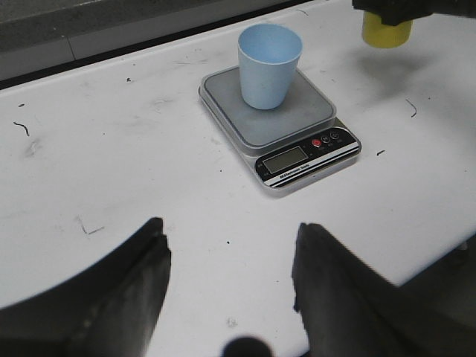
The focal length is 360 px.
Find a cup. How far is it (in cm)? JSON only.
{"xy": [270, 48], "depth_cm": 45.5}
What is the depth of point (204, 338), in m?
0.335
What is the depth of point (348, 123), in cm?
51.5
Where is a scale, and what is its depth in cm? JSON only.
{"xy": [293, 144], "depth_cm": 45.6}
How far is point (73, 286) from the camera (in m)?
0.076
